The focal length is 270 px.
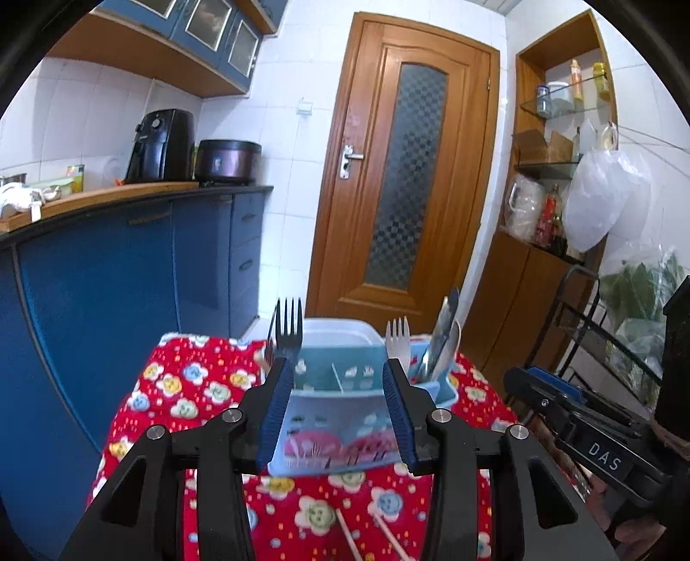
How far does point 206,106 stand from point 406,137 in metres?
1.15

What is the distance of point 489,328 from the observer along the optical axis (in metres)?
1.10

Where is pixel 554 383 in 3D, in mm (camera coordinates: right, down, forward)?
(164, 67, 146)

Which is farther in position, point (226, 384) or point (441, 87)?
point (441, 87)

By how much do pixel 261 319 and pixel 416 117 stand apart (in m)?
1.46

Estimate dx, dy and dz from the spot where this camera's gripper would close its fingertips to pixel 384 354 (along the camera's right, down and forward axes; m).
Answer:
(0.045, 0.025, 0.131)

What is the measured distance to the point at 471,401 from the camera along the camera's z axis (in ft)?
1.23

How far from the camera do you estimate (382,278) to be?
1470 millimetres

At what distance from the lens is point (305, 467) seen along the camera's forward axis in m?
0.22

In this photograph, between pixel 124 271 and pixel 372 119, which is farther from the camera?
pixel 372 119

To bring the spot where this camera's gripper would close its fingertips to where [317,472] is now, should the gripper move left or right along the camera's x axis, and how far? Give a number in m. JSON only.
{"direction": "left", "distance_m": 0.023}

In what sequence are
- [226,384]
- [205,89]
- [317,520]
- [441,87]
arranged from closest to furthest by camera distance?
[317,520], [226,384], [205,89], [441,87]

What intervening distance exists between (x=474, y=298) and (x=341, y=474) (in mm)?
1301

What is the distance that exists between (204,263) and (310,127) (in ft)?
2.90

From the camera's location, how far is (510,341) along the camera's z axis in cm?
92.0

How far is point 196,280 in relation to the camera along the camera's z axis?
0.81 meters

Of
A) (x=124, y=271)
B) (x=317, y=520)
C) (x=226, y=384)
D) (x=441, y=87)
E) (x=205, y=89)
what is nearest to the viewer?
(x=317, y=520)

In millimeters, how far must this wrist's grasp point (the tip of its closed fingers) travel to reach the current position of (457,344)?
176

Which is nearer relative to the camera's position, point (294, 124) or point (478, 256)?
point (294, 124)

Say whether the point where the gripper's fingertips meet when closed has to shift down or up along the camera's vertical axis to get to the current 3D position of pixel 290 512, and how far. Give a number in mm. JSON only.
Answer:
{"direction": "down", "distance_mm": 166}

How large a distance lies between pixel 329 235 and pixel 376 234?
9.78 inches

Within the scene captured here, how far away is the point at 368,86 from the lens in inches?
41.71

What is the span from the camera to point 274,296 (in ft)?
5.08

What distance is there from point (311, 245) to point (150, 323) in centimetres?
97.6

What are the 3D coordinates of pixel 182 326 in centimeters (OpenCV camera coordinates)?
(-51.1, 10.1, 75.7)

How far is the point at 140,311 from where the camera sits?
1.740ft

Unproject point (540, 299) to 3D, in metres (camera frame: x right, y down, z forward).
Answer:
(0.734, 0.012, 0.776)
